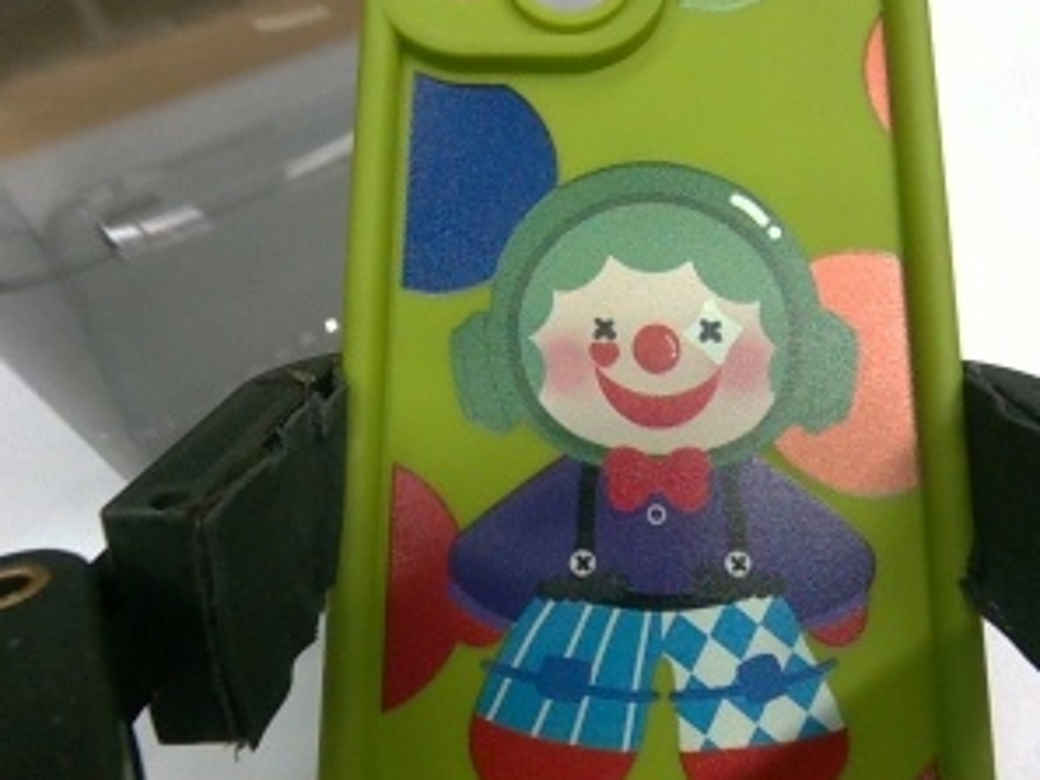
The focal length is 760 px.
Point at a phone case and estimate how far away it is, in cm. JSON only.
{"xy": [653, 613], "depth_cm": 8.0}
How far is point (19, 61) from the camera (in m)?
0.248
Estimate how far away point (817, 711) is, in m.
0.079
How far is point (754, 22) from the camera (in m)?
0.093
